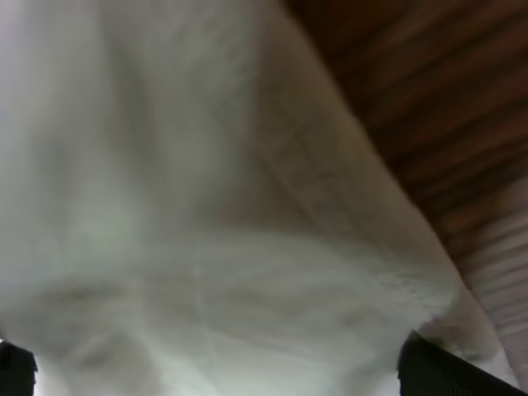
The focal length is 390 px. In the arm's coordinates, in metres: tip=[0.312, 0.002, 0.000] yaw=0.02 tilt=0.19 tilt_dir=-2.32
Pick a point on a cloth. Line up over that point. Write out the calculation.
Cloth: pixel (196, 279)
Spot straight below the gripper: (220, 333)
Offset right in the picture ~ -0.006 m
Offset up in the picture ~ 0.018 m
Picture right, in the arm's axes = (cos(yaw), sin(yaw)) = (cos(0.02), sin(0.02)) = (1.000, 0.020)
Picture up, in the arm's axes = (-sin(yaw), cos(yaw)) = (-0.020, 1.000)
Move = offset right * picture right + offset up * picture up = -0.006 * (1.000, 0.020) + 0.018 * (-0.020, 1.000) = (-0.006, 0.018) m
Target = tip + move = (0.312, 0.002) + (-0.006, 0.018) = (0.306, 0.020) m
Length of the move = sqrt((-0.006)**2 + 0.018**2) = 0.019 m
Lined up before the move (within 0.02 m)? 0.019 < 0.02, so yes
